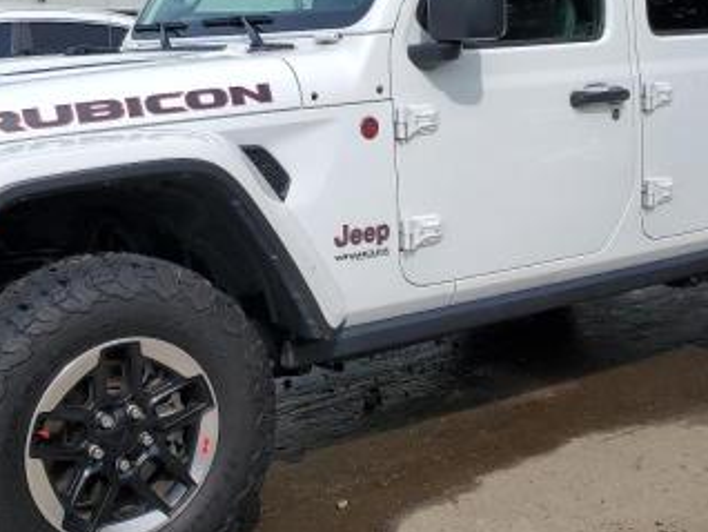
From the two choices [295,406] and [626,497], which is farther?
[295,406]

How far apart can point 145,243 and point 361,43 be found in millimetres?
888

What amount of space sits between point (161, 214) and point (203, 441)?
66cm

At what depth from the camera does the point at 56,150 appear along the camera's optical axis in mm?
2782

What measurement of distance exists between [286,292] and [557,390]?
1974 mm

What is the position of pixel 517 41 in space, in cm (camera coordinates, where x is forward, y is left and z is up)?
(378, -54, 75)

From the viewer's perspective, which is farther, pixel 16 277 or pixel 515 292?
pixel 515 292

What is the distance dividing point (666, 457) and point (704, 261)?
84cm

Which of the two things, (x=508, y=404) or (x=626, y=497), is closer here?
(x=626, y=497)

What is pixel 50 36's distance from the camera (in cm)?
702

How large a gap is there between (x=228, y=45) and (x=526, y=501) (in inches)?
69.3

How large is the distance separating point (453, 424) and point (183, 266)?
1.53m

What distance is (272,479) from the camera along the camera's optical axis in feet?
13.1

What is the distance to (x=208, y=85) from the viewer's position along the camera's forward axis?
122 inches

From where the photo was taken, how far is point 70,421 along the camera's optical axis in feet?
9.49

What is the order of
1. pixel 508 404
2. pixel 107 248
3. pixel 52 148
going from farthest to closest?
1. pixel 508 404
2. pixel 107 248
3. pixel 52 148

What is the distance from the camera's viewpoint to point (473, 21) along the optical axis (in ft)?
10.7

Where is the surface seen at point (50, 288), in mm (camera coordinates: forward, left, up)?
(2845, 772, -57)

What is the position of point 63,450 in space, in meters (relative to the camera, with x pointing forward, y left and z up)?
(2.89, 0.75, -0.47)

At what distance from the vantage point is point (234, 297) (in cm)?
343

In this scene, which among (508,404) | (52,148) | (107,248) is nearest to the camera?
(52,148)

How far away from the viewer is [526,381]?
16.3 feet

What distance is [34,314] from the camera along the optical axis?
278 centimetres
